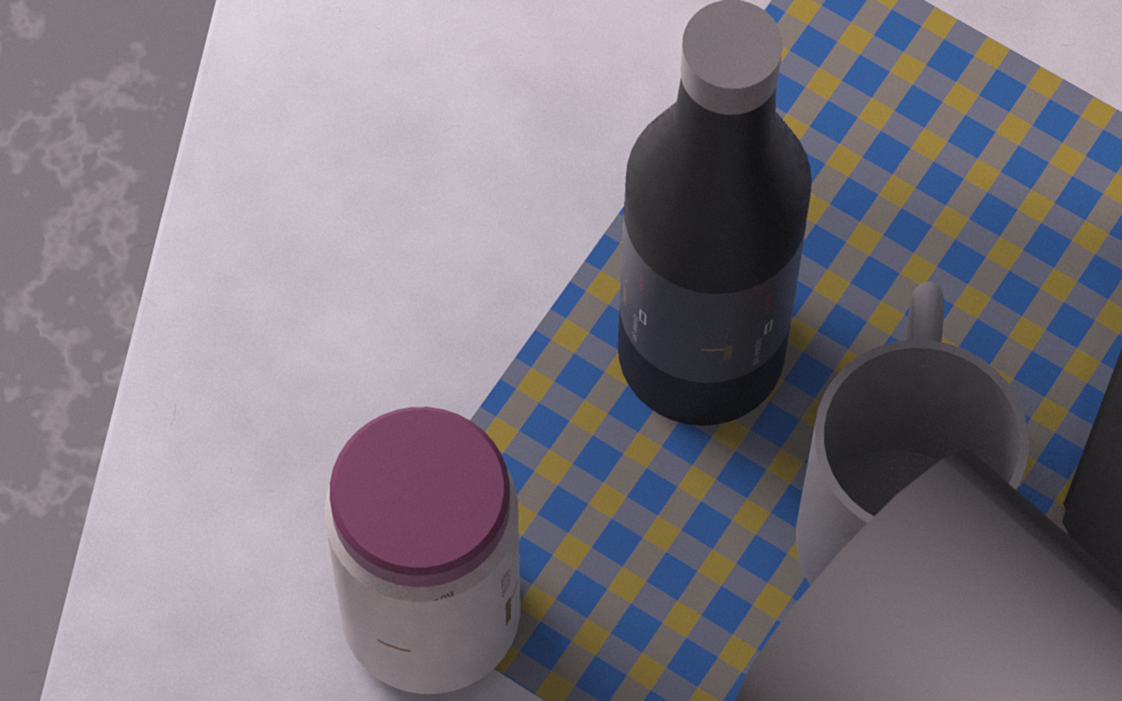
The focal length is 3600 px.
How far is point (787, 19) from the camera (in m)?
1.34
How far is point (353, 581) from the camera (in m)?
1.15
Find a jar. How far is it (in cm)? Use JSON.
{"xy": [424, 549], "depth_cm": 112.6}
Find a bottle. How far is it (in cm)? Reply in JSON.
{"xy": [713, 228], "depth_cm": 113.6}
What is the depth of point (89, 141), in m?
2.15
